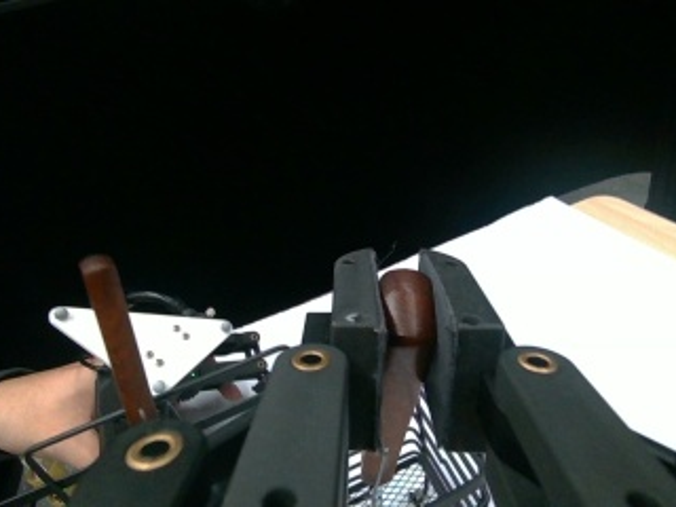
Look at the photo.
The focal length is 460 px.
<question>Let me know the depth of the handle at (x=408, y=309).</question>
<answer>approx. 8.9 centimeters</answer>
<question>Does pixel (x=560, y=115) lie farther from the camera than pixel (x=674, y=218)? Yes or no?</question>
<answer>no</answer>
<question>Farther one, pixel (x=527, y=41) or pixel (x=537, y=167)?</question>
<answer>pixel (x=537, y=167)</answer>
